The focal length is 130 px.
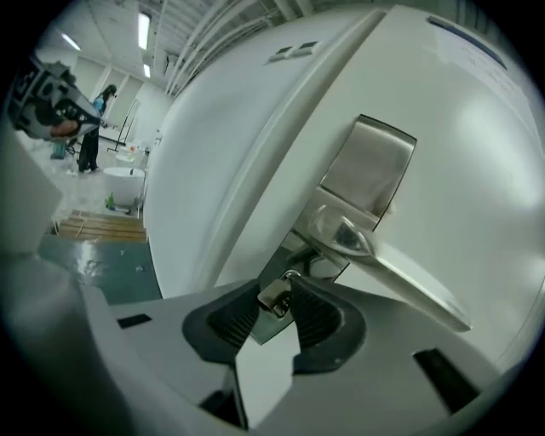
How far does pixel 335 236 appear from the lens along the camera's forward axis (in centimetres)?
11.1

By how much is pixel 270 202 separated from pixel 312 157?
7.2 cm

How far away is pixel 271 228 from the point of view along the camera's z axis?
0.154 meters

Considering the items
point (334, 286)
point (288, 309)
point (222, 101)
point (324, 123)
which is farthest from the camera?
point (222, 101)

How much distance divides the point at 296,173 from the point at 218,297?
139mm

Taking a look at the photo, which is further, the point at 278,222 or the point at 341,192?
the point at 278,222

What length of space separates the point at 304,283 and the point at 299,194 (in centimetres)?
9.0

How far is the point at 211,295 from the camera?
0.227ft

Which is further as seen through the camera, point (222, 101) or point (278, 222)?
point (222, 101)

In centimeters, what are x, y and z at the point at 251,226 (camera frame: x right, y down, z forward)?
(-2.8, 1.4, 16.8)

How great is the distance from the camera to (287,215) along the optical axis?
0.146m

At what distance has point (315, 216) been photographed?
4.86 inches

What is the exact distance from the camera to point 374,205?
0.321ft

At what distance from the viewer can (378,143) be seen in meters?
0.096

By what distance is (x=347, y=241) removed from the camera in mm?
105

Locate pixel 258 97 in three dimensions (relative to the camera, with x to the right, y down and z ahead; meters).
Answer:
(-0.045, -0.366, 0.317)

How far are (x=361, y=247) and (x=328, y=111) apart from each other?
0.162 metres

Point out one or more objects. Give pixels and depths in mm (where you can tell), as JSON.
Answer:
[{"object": "white door", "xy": [477, 153]}, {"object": "small metal key", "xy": [273, 298], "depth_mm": 100}, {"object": "silver lever handle", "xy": [400, 286]}]
